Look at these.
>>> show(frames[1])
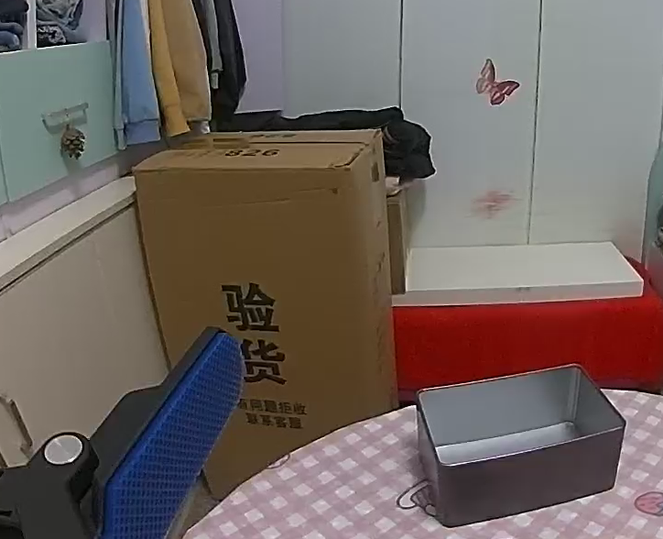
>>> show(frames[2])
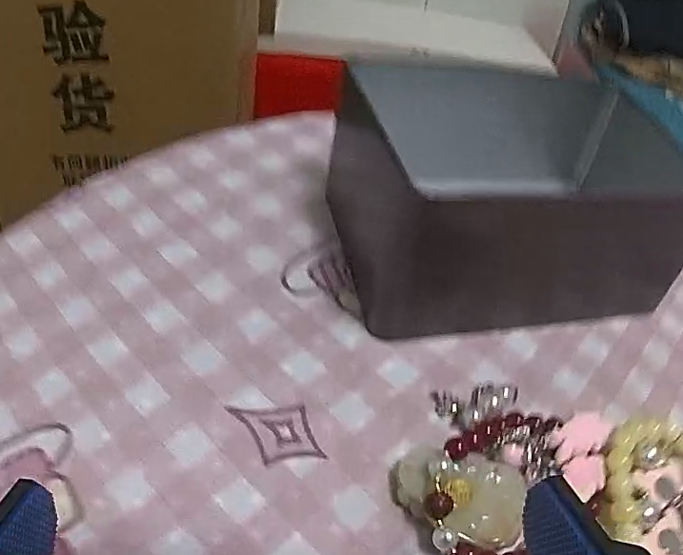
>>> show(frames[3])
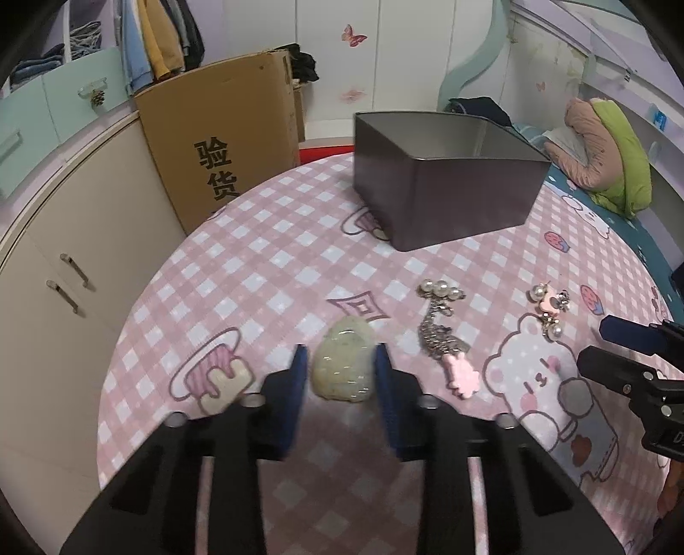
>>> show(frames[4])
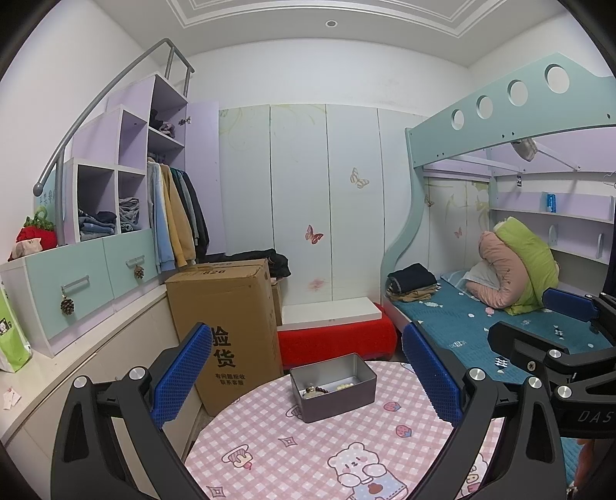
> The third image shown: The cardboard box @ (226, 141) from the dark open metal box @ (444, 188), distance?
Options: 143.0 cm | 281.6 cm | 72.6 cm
72.6 cm
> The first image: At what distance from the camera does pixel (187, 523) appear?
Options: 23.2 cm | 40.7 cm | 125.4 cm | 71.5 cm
125.4 cm
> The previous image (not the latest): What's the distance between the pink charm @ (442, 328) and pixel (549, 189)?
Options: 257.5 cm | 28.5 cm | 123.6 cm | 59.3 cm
28.5 cm
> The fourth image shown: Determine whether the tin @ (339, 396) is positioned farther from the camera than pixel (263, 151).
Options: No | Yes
No
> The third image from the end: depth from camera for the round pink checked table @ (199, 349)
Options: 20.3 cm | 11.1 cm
20.3 cm
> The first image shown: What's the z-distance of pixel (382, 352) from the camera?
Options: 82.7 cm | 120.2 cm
120.2 cm
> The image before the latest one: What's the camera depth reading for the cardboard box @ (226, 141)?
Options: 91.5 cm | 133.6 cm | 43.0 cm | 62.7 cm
62.7 cm
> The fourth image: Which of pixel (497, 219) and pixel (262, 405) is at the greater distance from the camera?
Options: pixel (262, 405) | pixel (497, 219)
pixel (497, 219)
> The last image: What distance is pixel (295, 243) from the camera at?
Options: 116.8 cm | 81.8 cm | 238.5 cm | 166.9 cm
166.9 cm
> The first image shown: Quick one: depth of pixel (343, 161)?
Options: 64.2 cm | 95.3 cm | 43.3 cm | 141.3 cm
95.3 cm
